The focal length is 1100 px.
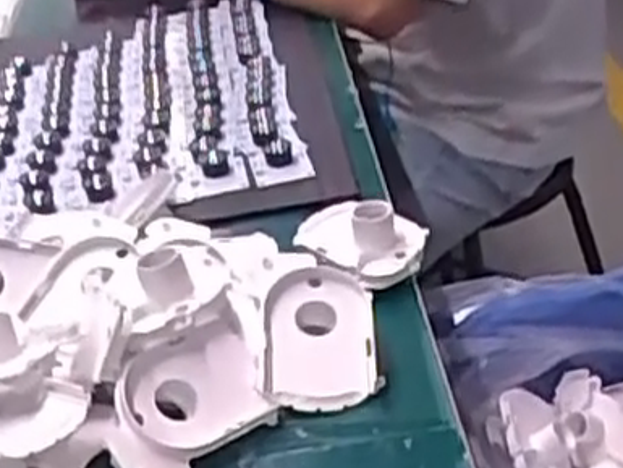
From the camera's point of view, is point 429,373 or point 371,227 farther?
point 371,227

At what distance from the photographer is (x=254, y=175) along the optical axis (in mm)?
827

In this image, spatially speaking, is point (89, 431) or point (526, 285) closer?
point (89, 431)

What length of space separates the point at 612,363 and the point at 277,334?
40.6 centimetres

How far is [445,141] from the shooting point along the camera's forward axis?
1.193m

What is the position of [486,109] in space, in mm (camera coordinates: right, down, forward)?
(185, -131, 1180)

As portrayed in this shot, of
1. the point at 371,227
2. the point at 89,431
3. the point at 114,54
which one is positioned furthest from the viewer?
the point at 114,54

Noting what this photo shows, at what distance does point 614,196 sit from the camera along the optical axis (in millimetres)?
1399

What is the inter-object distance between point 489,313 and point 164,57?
37.7 cm

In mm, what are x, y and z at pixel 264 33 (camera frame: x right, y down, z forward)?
(-43, -182, 1022)

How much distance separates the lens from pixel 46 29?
1.149m

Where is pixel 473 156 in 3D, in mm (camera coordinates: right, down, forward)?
(175, -83, 1204)

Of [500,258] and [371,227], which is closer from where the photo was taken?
[371,227]

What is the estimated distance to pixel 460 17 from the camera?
1072 mm

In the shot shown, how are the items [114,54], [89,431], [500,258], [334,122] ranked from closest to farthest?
[89,431] < [334,122] < [114,54] < [500,258]

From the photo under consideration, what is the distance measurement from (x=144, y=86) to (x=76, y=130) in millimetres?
92

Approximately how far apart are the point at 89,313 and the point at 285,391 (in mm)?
117

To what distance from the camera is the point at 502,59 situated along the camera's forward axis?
1.138 meters

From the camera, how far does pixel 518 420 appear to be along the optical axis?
871 millimetres

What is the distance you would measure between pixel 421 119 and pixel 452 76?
0.065m

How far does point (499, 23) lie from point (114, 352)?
0.658m

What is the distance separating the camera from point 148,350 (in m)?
0.572

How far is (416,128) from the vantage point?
120.2 centimetres
